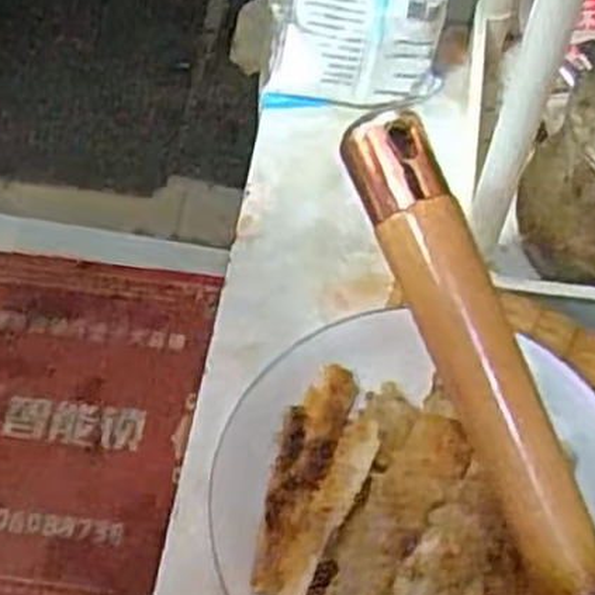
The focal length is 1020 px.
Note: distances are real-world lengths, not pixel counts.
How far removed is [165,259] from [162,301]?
3.25 inches

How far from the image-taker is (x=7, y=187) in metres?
1.482

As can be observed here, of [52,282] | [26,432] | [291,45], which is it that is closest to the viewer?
[291,45]

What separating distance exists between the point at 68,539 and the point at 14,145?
80.4cm

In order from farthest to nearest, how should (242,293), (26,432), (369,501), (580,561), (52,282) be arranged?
(52,282), (26,432), (242,293), (369,501), (580,561)

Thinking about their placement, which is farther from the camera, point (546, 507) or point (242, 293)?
point (242, 293)

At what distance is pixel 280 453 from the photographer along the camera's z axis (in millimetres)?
490

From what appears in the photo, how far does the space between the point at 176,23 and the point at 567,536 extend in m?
1.554

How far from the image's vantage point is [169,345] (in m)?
1.336

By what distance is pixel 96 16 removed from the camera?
5.792 ft

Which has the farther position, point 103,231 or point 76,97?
point 76,97

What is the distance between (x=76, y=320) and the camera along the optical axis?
137.8 centimetres

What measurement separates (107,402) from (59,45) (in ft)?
2.521

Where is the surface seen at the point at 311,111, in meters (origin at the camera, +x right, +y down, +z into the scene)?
(0.008, -0.115, 0.625)

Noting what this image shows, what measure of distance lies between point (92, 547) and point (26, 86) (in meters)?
0.903

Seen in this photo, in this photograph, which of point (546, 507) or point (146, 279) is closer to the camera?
point (546, 507)

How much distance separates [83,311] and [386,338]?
3.084ft

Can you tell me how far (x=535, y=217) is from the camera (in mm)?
552

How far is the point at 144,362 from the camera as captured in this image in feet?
4.365

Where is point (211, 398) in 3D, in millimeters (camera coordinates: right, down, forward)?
(-44, 52, 523)

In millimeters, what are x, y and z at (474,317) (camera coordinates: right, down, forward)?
(62, 7, 361)

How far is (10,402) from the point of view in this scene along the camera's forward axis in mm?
1288

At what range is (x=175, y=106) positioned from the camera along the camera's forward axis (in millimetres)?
1777
